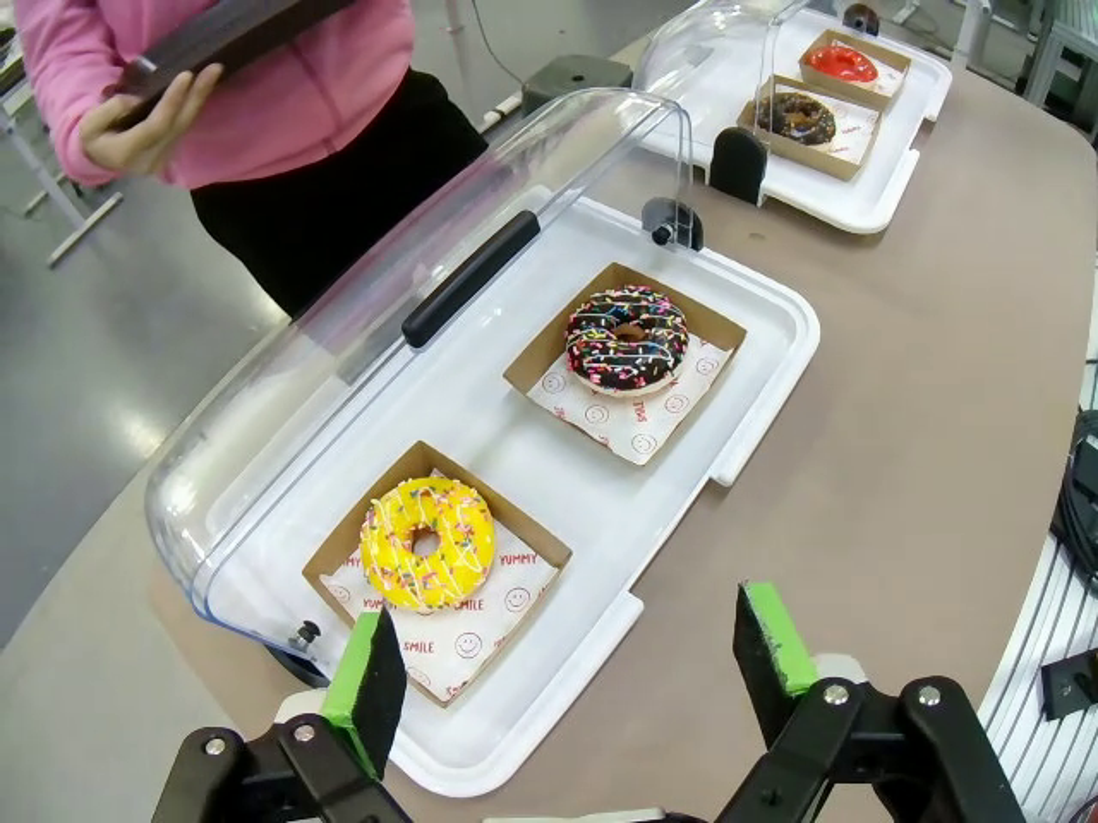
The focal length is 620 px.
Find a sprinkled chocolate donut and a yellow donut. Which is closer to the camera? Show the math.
Sprinkled chocolate donut: at (627, 338), depth ≈ 45.6 cm
Yellow donut: at (443, 506), depth ≈ 40.9 cm
Comparison: 40.9 < 45.6
Closer to the camera: yellow donut
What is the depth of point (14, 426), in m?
1.81
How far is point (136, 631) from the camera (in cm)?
135.8
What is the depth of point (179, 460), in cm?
28.9
